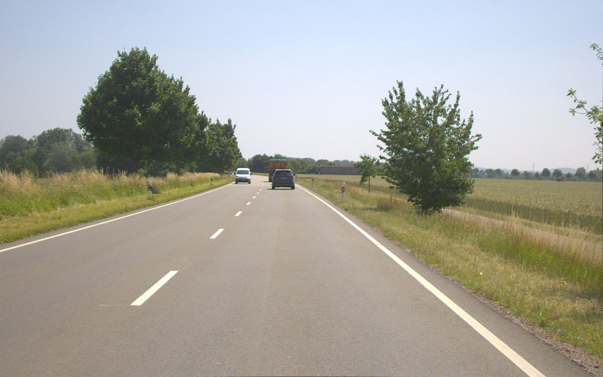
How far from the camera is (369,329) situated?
10540 mm

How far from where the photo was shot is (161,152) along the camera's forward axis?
6419cm

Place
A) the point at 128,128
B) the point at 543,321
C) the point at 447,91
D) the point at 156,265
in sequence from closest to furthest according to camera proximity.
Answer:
the point at 543,321, the point at 156,265, the point at 447,91, the point at 128,128

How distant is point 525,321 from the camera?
11487 millimetres

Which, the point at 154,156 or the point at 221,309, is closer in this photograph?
the point at 221,309

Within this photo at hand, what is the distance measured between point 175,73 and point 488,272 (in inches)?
1976

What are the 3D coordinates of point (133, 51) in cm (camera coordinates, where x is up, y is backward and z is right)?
(796, -6493, -1001)

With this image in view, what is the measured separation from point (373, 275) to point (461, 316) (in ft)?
14.7

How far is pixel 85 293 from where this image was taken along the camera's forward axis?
1328 cm

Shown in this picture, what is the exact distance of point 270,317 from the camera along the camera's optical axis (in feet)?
37.2

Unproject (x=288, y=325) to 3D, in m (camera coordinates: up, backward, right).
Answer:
(-1.38, -10.67, -0.11)

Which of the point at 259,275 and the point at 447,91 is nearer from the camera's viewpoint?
the point at 259,275

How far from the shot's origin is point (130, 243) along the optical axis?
22452mm

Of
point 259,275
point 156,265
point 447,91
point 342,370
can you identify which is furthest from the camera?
point 447,91

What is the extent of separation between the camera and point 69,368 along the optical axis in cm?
830

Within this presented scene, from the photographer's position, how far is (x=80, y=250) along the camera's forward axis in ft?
66.7

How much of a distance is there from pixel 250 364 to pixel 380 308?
12.9 ft

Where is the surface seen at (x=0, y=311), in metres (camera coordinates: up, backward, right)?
(-1.34, -11.43, -3.18)

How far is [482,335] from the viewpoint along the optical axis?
10175 millimetres

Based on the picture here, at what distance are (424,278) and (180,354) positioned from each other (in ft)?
22.9

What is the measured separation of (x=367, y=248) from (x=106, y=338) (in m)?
11.8

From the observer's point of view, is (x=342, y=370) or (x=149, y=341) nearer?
(x=342, y=370)

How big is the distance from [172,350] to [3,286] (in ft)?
18.5
